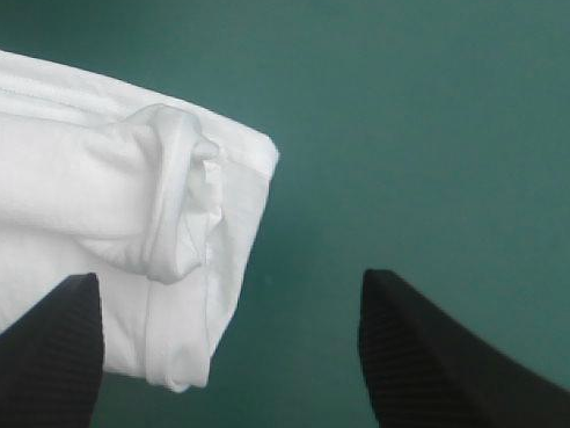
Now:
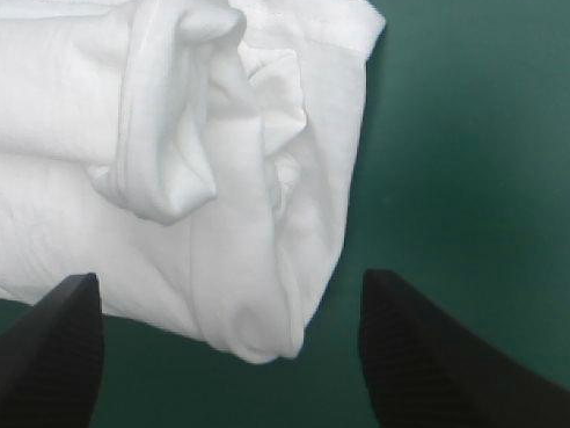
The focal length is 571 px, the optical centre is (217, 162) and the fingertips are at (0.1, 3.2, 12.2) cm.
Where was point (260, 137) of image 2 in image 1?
[205, 227]
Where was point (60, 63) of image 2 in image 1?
[68, 159]
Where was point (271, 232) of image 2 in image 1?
[204, 294]
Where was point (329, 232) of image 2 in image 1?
[227, 297]
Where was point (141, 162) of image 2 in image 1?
[167, 241]
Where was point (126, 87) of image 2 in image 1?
[160, 190]
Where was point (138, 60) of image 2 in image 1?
[169, 173]
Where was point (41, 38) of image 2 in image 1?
[45, 137]
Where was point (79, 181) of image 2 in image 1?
[58, 249]
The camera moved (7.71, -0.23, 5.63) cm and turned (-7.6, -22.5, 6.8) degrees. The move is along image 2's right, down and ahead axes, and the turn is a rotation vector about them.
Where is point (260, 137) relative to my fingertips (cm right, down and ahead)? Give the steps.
Same point in image 1: (205, 227)
Lens distortion: small
With the camera's turn undone = (205, 227) rotated by (7.6, 22.5, -6.8) degrees = (443, 139)
Parallax in x = 443 - 260 = 183 px
Pixels from centre = 443 - 217 = 226 px
Depth = (focal length · move right - pixels from centre · move ahead) / parallax = (571 · 7.71 - 226 · 5.63) / 183 = (4402.41 - 1272.38) / 183 = 3130.03 / 183 = 17.1 cm
Right of the camera = (x - centre x) · depth / focal length = (260 - 217) · 17.1 / 571 = 1.3 cm
Down from the camera = (y - centre y) · depth / focal length = (137 - 162) · 17.1 / 571 = -0.7 cm
Offset = (right, down, depth) - fingertips = (1.3, -0.7, 17.1) - (0.1, 3.2, 12.2) = (1.2, -3.9, 4.9) cm
Between the fingers? no
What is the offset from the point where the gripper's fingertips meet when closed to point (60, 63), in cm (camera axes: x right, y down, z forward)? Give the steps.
Same point in image 1: (68, 159)
Lens distortion: small
With the camera's turn undone = (68, 159) rotated by (7.6, 22.5, -6.8) degrees = (292, 87)
Parallax in x = 292 - 60 = 232 px
Pixels from centre = 292 - 217 = 75 px
Depth = (focal length · move right - pixels from centre · move ahead) / parallax = (571 · 7.71 - 75 · 5.63) / 232 = (4402.41 - 422.25) / 232 = 3980.16 / 232 = 17.2 cm
Right of the camera = (x - centre x) · depth / focal length = (60 - 217) · 17.2 / 571 = -4.7 cm
Down from the camera = (y - centre y) · depth / focal length = (63 - 162) · 17.2 / 571 = -3.0 cm
Offset = (right, down, depth) - fingertips = (-4.7, -3.0, 17.2) - (0.1, 3.2, 12.2) = (-4.8, -6.2, 5.0) cm
Between the fingers? no
